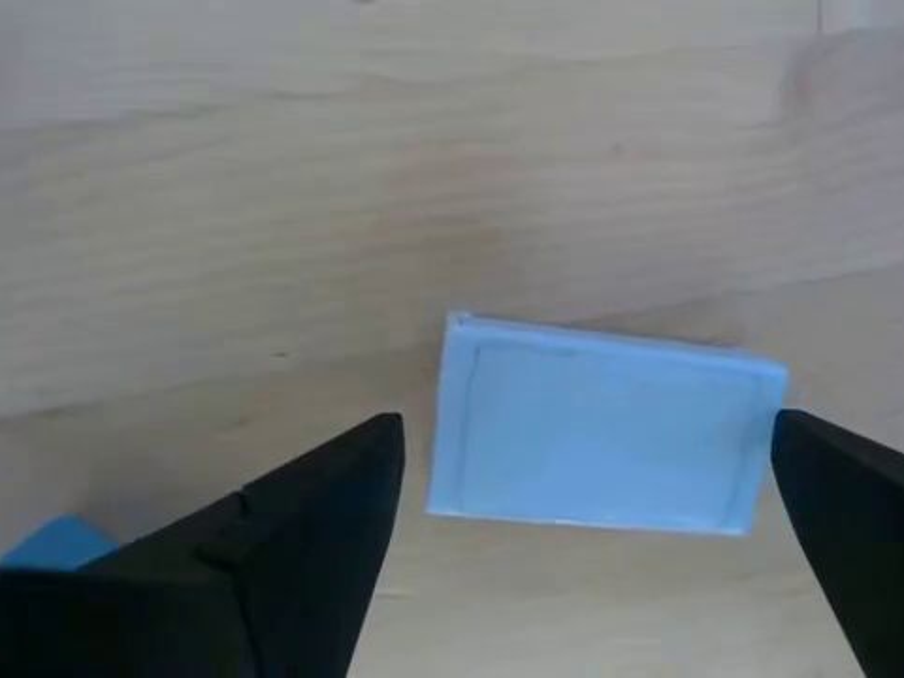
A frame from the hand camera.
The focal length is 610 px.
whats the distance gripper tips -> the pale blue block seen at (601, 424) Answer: The pale blue block seen at (601, 424) is 0.2 in away.
